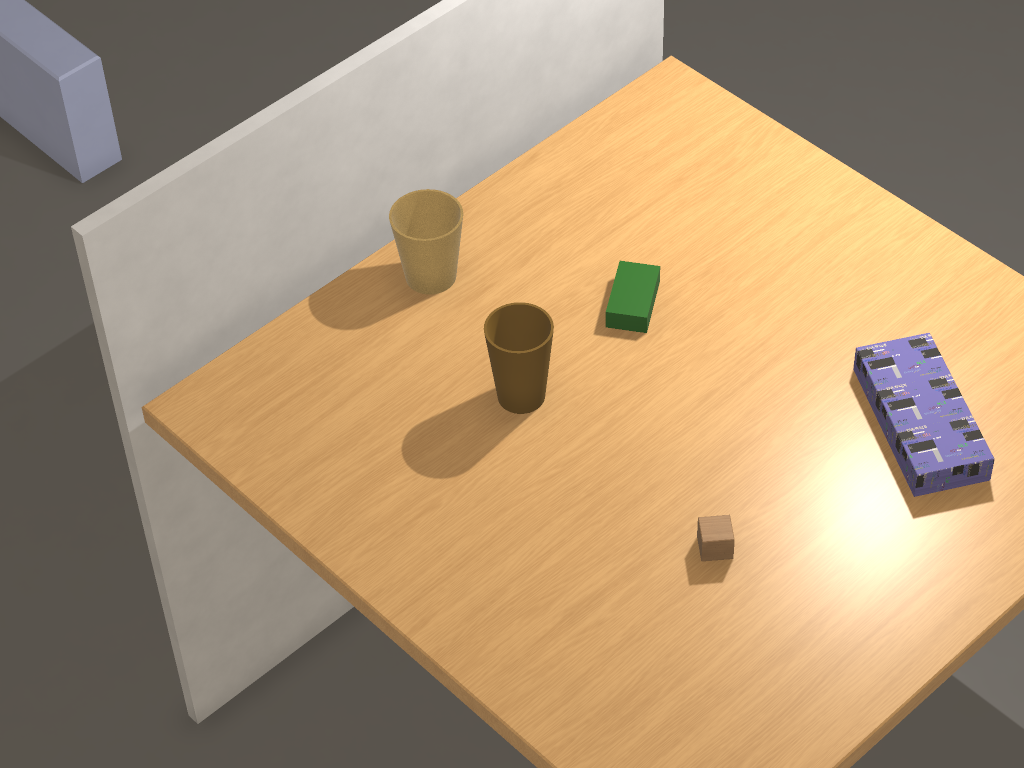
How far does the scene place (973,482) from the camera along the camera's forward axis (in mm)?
2405

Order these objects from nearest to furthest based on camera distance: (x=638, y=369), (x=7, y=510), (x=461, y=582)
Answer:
(x=461, y=582) → (x=638, y=369) → (x=7, y=510)

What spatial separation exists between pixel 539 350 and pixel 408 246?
0.24m

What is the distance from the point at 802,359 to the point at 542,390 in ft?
0.98

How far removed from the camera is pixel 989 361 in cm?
252.5

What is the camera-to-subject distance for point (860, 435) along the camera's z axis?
96.78 inches

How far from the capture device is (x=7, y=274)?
3.59 metres

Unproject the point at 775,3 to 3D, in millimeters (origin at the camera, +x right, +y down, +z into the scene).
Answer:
(464, -670, 3985)

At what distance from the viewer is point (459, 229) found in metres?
2.56

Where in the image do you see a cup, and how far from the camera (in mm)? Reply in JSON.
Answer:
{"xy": [428, 238], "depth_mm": 2636}

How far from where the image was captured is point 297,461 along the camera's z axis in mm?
2457

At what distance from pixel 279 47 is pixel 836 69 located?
963 mm

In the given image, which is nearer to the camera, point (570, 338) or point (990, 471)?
point (990, 471)

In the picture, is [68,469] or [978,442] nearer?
[978,442]

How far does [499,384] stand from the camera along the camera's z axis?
8.089ft

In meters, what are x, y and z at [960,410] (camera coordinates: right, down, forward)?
(0.481, 0.028, 2.429)

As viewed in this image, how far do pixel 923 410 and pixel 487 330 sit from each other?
18.74 inches

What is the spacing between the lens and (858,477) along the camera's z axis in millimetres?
2419
